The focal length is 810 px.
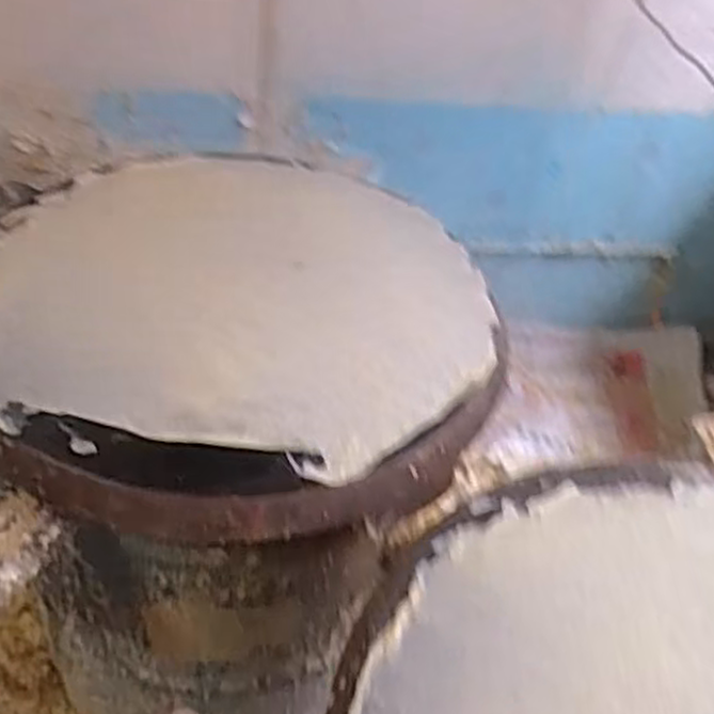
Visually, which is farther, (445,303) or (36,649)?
(36,649)

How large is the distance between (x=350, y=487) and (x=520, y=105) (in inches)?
42.73

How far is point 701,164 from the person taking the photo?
68.89 inches

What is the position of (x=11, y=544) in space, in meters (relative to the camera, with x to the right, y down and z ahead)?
(-0.317, 0.172, 0.747)

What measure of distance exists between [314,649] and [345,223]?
21.61 inches

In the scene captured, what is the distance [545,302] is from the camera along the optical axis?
6.605ft

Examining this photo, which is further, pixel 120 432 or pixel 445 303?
pixel 445 303

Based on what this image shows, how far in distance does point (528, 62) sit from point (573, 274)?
0.57 metres

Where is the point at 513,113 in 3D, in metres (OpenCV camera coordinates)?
(0.314, -0.488, 1.619)

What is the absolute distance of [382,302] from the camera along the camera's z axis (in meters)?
0.95

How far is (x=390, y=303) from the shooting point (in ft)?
3.10

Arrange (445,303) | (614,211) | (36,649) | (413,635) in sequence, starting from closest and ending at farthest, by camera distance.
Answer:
(413,635) < (445,303) < (36,649) < (614,211)

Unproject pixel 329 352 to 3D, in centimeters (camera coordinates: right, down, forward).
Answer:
(-3.0, -0.5, 86.4)

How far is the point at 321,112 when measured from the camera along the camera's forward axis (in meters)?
1.62

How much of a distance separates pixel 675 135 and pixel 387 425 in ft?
3.92

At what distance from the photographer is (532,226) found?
183.0cm

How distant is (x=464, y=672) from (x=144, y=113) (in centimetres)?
126.2

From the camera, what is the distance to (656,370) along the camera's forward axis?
212.4cm

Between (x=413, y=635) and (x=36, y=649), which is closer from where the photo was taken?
(x=413, y=635)

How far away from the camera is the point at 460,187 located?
1753 millimetres

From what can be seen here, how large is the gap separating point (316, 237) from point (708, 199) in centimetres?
116.8

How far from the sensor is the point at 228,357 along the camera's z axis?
843mm

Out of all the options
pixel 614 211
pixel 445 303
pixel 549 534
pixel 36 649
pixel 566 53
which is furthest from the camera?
pixel 614 211
